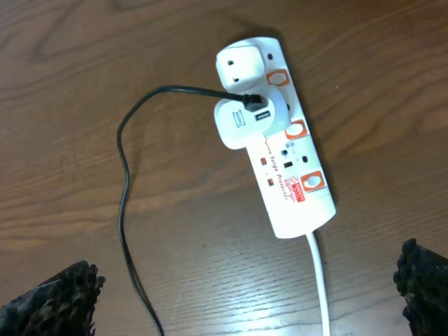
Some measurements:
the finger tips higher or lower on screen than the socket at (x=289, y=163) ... lower
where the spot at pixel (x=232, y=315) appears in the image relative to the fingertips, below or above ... below
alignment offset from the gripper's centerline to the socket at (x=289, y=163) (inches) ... 2 right, 2 down
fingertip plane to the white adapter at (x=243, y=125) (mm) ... 196
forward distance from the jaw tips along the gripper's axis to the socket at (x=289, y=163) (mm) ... 203
